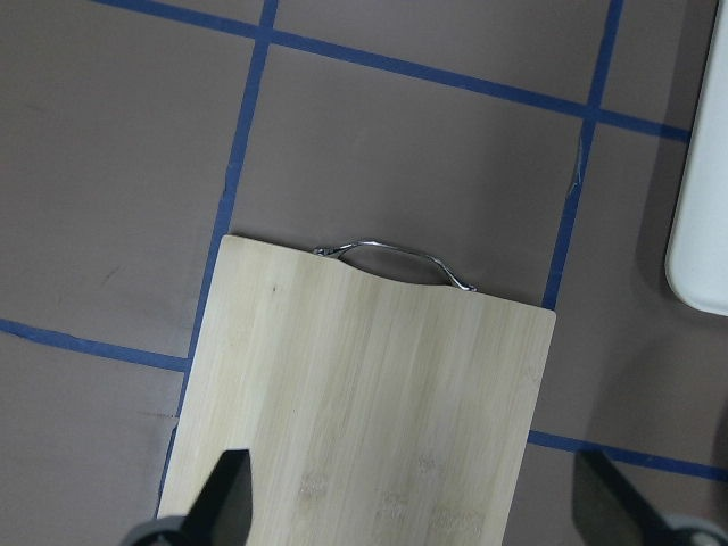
<question>Ignoring left-right and up-down, how far ahead of the fingers along the tool axis is the bamboo cutting board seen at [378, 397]?
(A) 20.6 cm
(B) 13.5 cm</question>
<answer>(A) 20.6 cm</answer>
